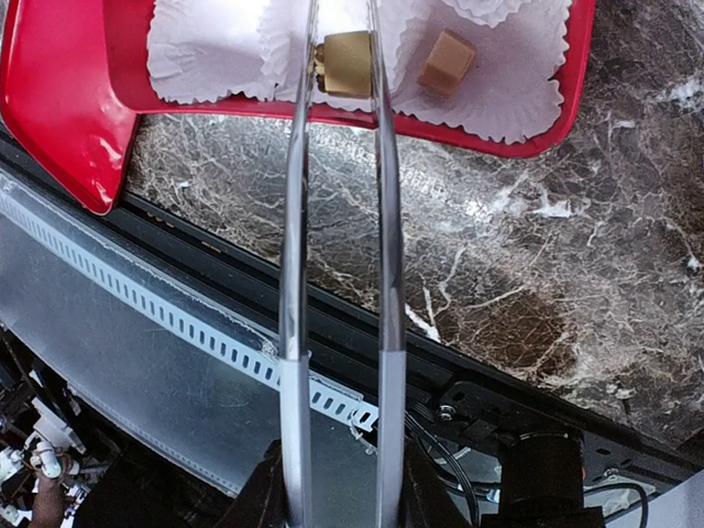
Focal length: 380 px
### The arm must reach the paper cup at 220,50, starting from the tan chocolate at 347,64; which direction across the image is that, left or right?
left

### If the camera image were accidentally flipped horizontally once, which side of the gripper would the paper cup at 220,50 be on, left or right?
right

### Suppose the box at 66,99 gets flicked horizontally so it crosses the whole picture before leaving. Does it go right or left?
right

